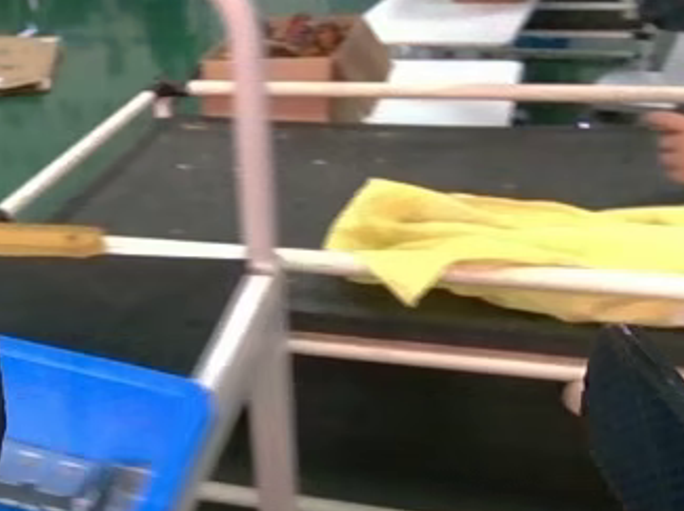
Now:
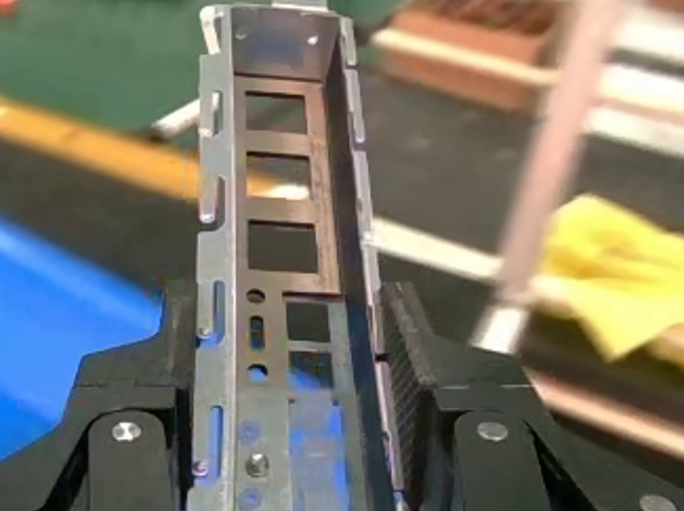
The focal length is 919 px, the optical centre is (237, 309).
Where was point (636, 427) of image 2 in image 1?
[450, 359]
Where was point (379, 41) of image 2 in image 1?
[194, 90]
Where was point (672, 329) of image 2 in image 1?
[449, 267]
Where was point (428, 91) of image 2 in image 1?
hidden
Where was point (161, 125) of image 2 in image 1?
[4, 205]
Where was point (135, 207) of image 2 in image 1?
out of view
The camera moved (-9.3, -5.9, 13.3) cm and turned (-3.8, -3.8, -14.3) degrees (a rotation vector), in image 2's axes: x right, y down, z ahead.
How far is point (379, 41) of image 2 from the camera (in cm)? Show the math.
Match in image 1: (194, 90)
Lens distortion: small
Without the rotation = (194, 90) rotated by (3.8, 3.8, 14.3) degrees = (318, 28)
Disparity in x = 318 − 379 = -61 px
Pixels from centre = 318 − 237 = 81 px
Depth = (focal length × move right − pixels from centre × move ahead) / disparity = (919 × (-9.3) − 81 × 13.3) / (-61) = (-8546.7 − 1077.3) / (-61) = -9624 / (-61) = 157.8 cm
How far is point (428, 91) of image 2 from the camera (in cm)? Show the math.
Match in image 1: hidden, so can't triangulate
Depth by eye ≈ 154.1 cm
